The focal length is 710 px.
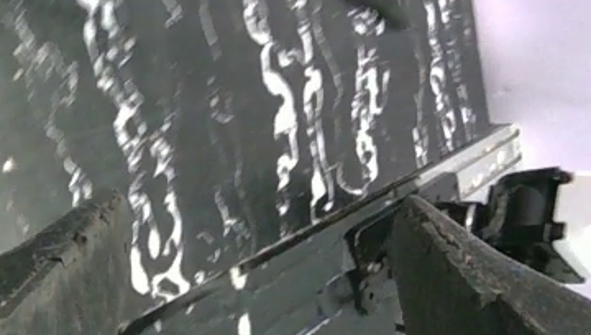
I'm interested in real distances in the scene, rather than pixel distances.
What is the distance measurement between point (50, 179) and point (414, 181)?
0.385 meters

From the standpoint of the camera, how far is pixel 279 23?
1.625ft

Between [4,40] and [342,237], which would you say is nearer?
[4,40]

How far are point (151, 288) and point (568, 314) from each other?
13.18 inches

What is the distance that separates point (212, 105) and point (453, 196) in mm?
339

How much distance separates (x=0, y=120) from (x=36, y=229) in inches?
2.15

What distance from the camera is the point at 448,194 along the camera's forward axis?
69.5cm

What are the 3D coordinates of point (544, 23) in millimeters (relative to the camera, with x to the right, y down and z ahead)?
(280, -163, 801)

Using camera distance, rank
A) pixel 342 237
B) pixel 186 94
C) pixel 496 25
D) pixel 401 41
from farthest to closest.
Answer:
pixel 496 25
pixel 401 41
pixel 342 237
pixel 186 94

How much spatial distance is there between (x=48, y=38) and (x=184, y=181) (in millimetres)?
119

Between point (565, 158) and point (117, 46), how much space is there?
24.41 inches

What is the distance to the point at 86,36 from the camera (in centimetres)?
36.0

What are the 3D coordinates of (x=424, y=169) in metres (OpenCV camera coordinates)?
(0.120, 0.001, 0.671)

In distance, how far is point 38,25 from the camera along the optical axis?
337 millimetres

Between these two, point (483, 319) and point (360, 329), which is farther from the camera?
point (360, 329)

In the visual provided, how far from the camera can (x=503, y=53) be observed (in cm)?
83.6

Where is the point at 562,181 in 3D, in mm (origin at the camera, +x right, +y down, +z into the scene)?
(199, 10, 541)

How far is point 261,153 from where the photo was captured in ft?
1.563

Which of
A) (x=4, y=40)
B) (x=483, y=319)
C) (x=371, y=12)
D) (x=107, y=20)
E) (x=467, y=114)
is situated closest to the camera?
(x=483, y=319)

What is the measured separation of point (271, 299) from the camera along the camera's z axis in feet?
1.581

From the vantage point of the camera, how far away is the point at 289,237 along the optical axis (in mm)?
499

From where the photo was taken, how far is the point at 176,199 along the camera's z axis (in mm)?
411
